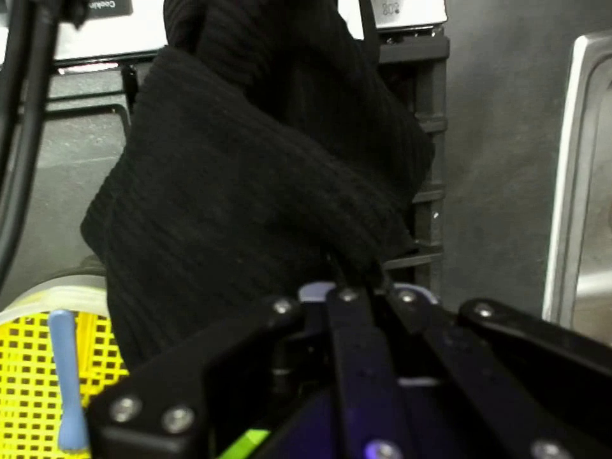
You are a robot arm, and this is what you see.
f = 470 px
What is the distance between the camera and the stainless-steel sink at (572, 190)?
The camera sees the stainless-steel sink at (572, 190) at a depth of 57.5cm.
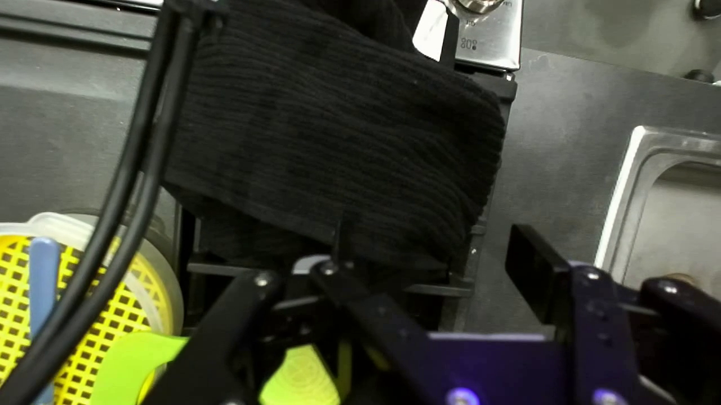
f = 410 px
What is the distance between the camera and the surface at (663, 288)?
The camera sees the surface at (663, 288) at a depth of 11.5cm.
